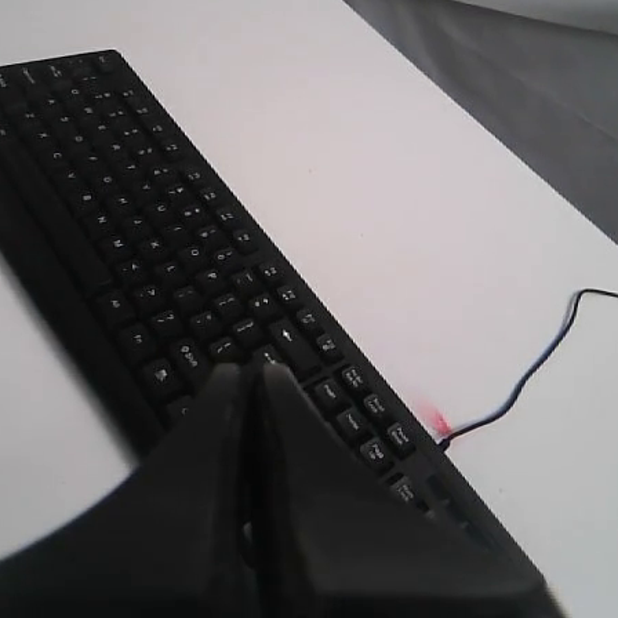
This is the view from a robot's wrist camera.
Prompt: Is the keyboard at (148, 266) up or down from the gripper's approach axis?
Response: Down.

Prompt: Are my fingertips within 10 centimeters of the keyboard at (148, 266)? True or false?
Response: False.

